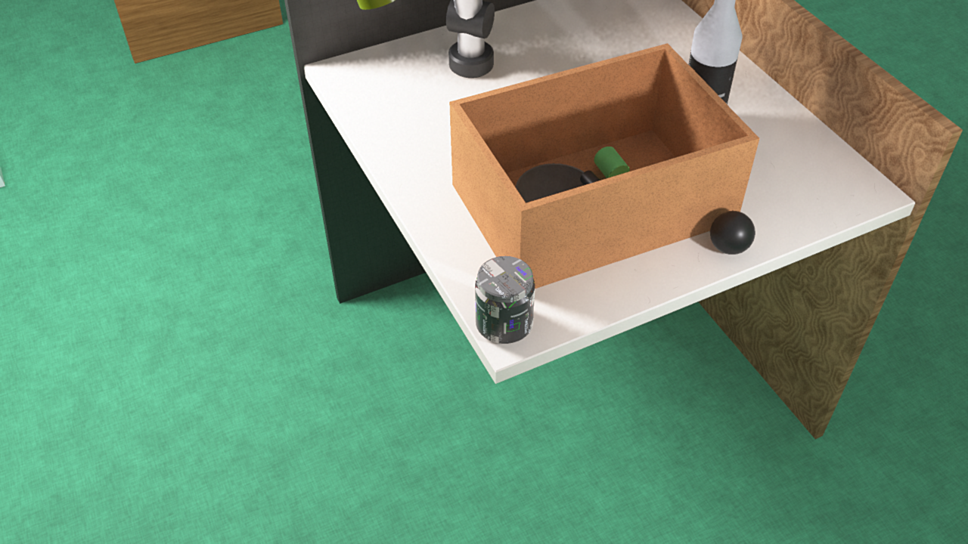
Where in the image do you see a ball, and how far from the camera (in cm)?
(732,233), 144.4 cm

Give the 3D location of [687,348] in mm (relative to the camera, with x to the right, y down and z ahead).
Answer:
(465, 175, 2228)

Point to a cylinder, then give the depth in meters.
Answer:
(610, 162), 1.575 meters

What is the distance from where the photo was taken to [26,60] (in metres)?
2.992

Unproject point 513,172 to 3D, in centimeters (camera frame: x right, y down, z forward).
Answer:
(4.8, -16.5, 161.5)

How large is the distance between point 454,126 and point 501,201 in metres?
0.173

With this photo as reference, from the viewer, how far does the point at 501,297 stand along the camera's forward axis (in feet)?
4.267

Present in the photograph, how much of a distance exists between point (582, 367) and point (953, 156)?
1282mm

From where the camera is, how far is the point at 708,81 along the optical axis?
158.7cm

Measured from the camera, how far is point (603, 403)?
212.7cm

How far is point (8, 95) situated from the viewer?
2.874m

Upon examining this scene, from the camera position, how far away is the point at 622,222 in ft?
4.660

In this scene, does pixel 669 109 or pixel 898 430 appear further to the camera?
pixel 898 430

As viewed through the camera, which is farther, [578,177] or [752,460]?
[752,460]

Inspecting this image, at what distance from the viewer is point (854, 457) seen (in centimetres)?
203.2

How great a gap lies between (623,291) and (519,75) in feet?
1.798

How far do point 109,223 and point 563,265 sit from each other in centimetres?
153.0

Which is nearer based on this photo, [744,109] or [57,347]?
[744,109]

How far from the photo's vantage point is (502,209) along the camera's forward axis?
1389 mm
